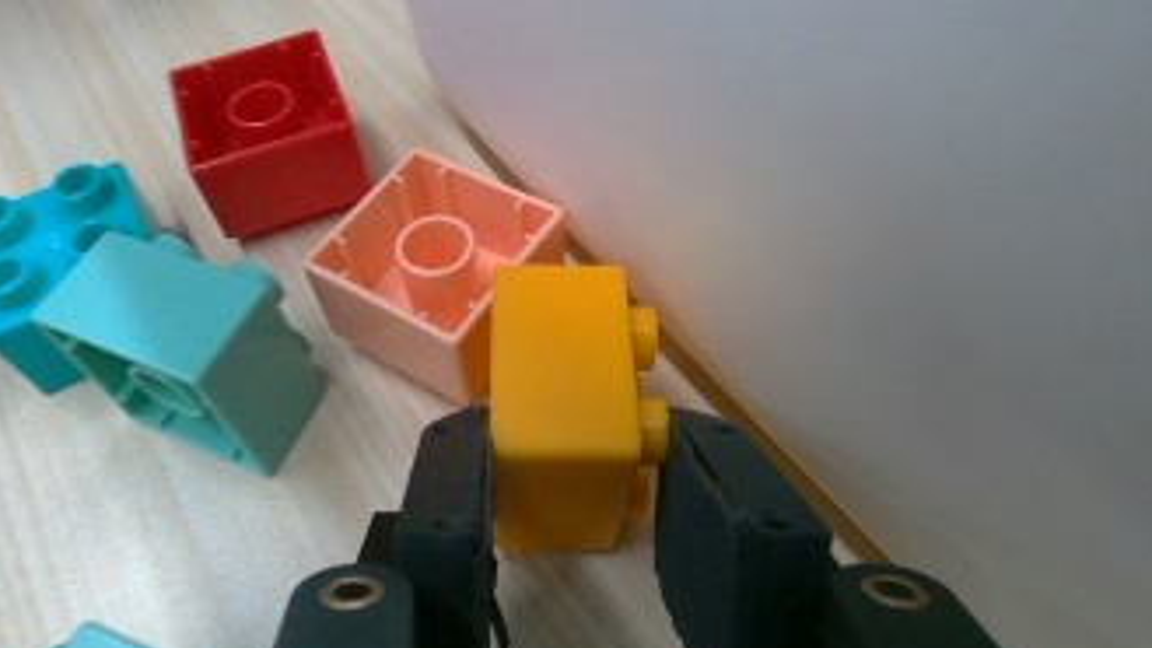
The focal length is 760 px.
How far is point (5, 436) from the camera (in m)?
0.14
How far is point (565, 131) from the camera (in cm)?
11.9
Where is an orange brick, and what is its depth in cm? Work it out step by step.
Location: (565, 408)
Edges: (488, 408), (667, 408)
Span in pixels = 667 - 488 = 179 px
Real span ≈ 2.1 cm
Depth = focal length · real span / span in pixels = 760 · 2.1 / 179 = 8.9 cm
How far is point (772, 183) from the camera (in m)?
0.08
